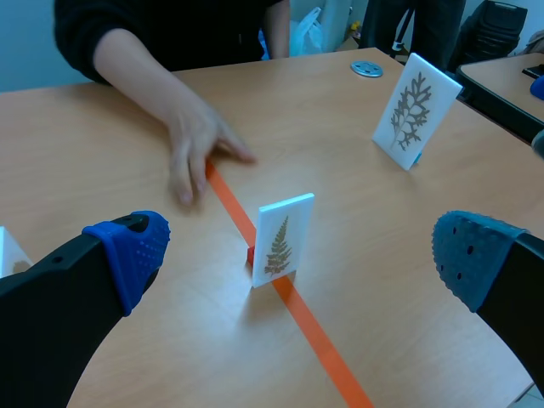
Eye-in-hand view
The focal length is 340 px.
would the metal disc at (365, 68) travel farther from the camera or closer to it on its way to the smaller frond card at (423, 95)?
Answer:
closer
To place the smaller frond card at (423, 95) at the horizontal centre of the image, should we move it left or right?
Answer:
left
